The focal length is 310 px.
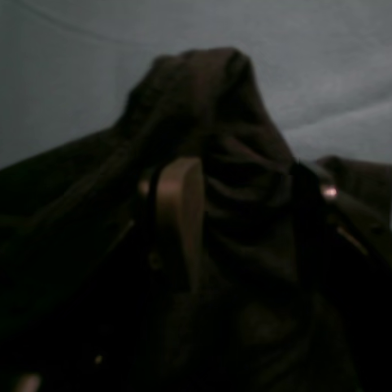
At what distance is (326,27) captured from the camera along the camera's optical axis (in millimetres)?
197

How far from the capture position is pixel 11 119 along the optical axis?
0.685 feet

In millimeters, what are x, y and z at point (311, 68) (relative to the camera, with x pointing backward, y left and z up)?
(-189, -74, 81)

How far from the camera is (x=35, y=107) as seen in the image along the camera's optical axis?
0.209m

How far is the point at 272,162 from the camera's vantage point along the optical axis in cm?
12.4

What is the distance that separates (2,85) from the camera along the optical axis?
217 millimetres

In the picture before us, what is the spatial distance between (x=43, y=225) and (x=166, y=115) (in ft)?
0.203

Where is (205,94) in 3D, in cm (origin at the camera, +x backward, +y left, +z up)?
(-13.2, -0.5, 4.3)

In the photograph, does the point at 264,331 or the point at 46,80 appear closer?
the point at 264,331

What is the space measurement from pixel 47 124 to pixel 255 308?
0.541ft

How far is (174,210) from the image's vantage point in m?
0.084

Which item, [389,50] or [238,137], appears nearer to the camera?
[238,137]

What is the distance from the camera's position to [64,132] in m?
0.201

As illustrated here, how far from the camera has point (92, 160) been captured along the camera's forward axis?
13.6cm

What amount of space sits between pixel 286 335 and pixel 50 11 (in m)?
0.251

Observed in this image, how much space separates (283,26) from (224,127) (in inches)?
4.51

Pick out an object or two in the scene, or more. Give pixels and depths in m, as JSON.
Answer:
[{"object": "T-shirt", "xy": [222, 107], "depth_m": 0.144}]
